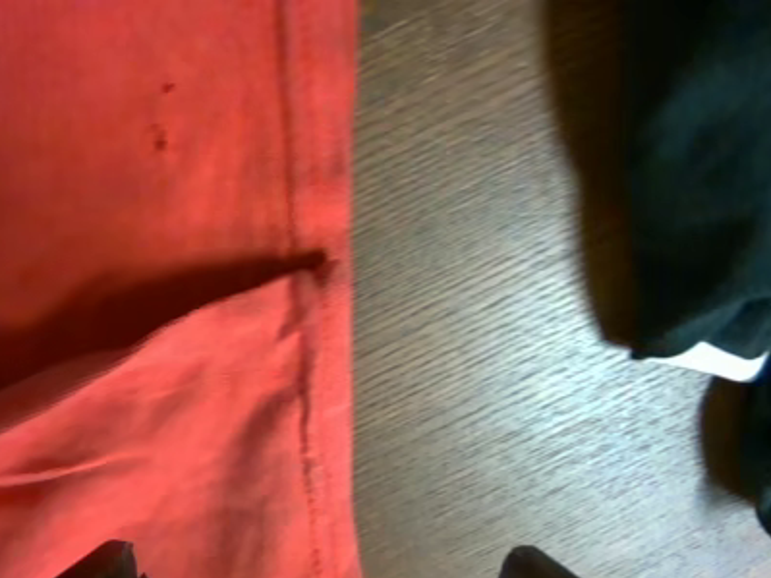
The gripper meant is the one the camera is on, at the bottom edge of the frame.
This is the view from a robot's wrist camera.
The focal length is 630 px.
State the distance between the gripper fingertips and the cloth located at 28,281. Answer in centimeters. 10.0
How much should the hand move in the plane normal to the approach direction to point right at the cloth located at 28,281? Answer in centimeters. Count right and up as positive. (-6.9, 2.4)
